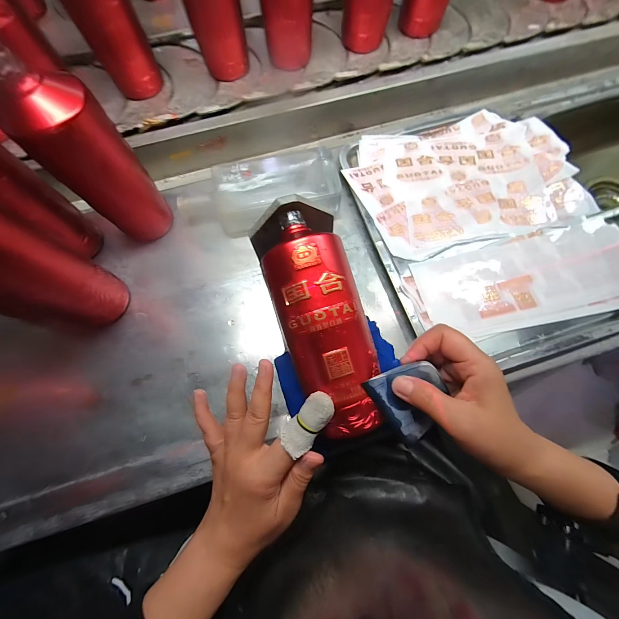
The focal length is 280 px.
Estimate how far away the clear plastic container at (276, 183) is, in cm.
39.4
